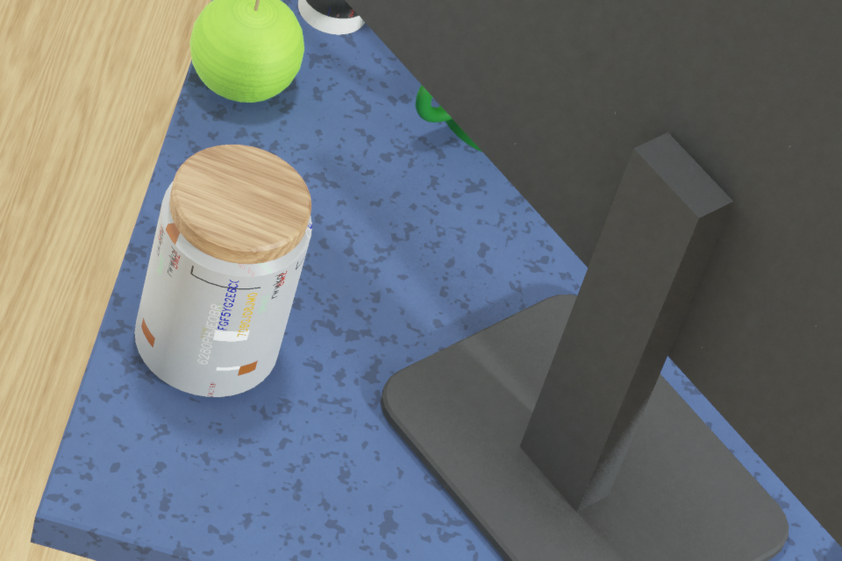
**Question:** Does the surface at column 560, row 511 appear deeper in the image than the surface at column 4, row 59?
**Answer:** No

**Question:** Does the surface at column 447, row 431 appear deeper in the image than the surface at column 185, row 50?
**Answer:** No

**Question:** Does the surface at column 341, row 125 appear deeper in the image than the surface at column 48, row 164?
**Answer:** No

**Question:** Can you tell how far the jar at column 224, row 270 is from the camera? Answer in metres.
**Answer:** 1.81m

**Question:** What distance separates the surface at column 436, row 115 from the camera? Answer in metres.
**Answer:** 2.05m

